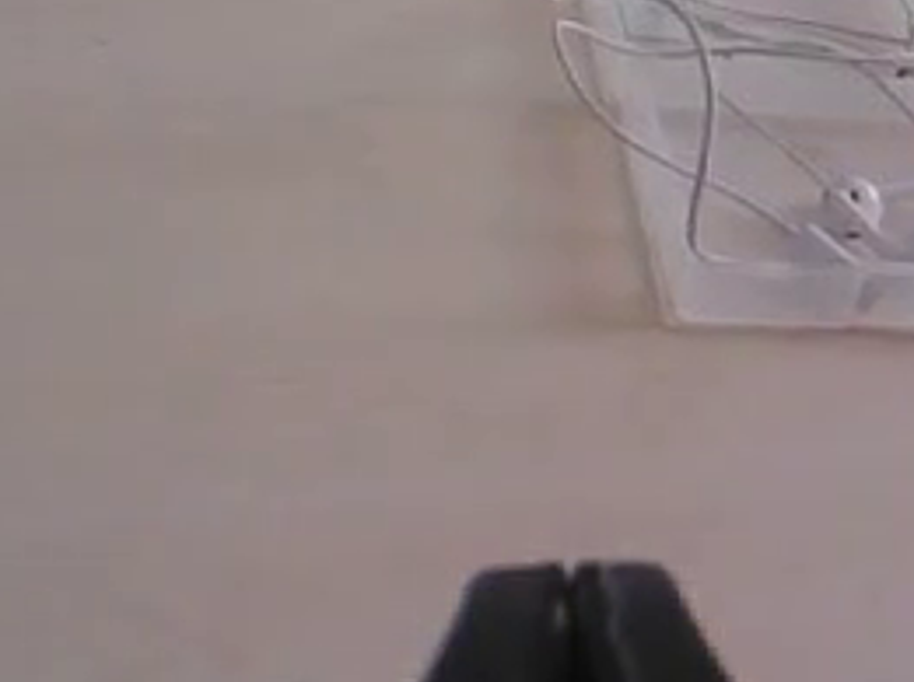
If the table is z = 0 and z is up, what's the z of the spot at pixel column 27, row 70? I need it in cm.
approximately 0.0 centimeters
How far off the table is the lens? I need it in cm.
approximately 26.0 centimeters
